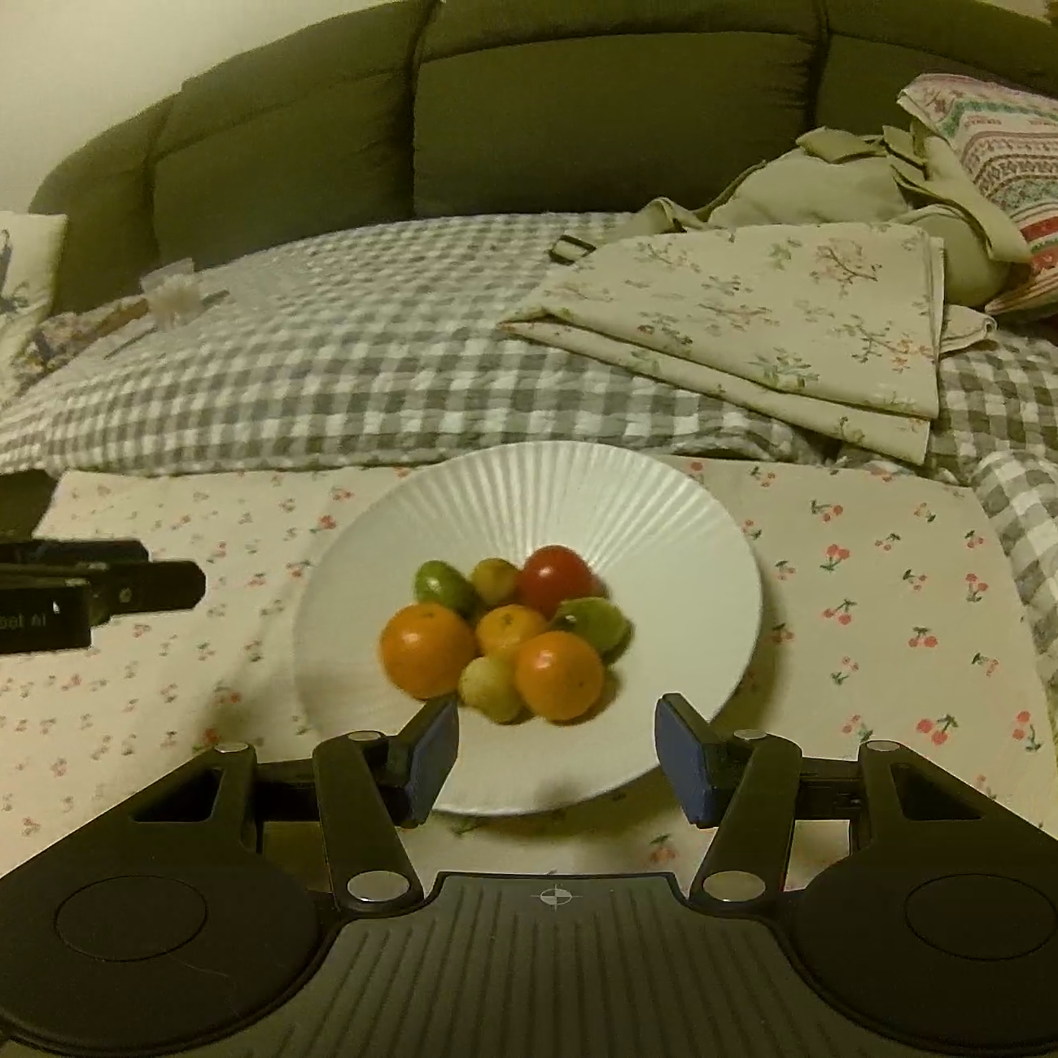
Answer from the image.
<question>Can I get the width of the fruits?</question>
<answer>10.6 cm</answer>
<question>Determine the distance from the cherry-print cloth @ (882, 587) to the white plate @ (662, 505).</question>
<answer>11.8 cm</answer>
<question>What's the distance from my viewpoint to the fruits?</question>
<answer>25.5 cm</answer>
<question>What depth would a depth sensor at the camera report for the white plate?</question>
<answer>29.8 cm</answer>
